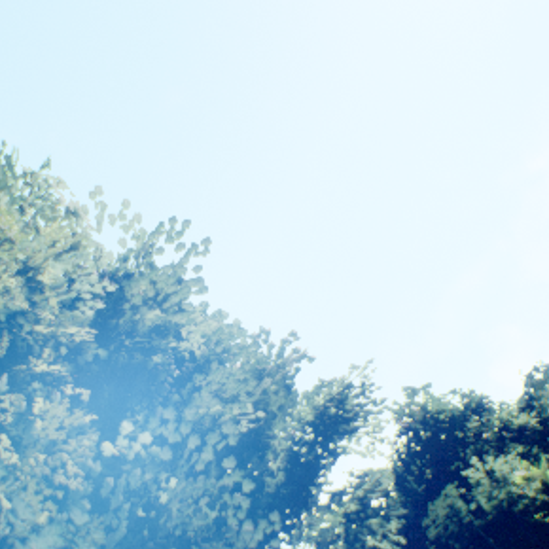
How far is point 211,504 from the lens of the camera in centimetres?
1871

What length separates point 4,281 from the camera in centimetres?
1082

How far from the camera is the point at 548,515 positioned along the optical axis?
131 feet

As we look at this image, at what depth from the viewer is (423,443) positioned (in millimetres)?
55373

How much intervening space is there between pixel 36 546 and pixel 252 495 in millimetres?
23396

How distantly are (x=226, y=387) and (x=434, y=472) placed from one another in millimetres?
34323

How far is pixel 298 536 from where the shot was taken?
36.2 metres

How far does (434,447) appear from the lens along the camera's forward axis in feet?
181

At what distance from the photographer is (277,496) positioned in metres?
31.9

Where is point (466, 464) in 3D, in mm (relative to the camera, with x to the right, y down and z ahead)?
(15259, 15752, 49829)

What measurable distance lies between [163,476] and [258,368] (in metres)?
17.4

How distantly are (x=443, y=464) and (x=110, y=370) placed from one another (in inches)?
1544

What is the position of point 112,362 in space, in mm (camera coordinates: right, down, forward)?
(-7147, 3947, 25500)

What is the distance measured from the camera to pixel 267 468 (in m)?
35.2

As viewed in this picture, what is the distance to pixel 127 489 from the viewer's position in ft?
62.5

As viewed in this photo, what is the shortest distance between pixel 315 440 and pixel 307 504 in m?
3.91

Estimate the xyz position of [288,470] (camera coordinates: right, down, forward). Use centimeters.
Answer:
(72, 1168, 3478)
